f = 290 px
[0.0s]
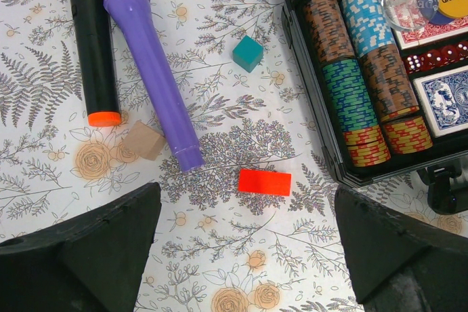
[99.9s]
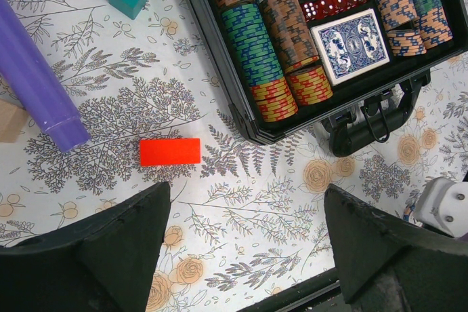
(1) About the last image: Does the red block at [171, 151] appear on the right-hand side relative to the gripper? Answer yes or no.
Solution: No.
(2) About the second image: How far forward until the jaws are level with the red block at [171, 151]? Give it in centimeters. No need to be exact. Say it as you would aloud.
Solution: Nine centimetres.
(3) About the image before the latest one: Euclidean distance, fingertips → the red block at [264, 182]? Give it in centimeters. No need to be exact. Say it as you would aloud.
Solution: Sixteen centimetres.
